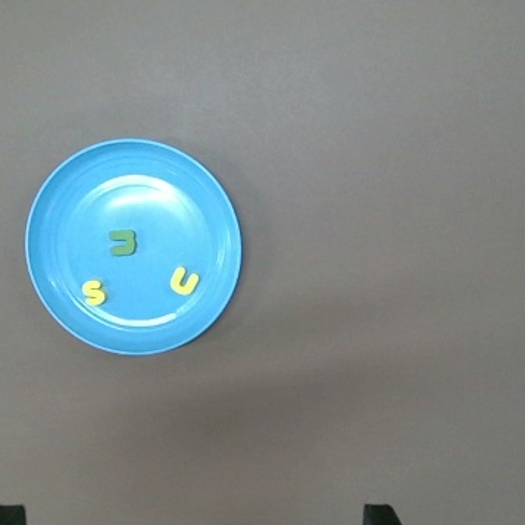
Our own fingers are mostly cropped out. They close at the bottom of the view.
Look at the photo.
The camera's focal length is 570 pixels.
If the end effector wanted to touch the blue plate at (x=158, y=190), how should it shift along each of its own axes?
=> 0.059 meters to the left, 0.133 meters up, 0.378 meters forward
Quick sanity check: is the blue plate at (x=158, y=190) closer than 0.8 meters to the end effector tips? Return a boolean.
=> true
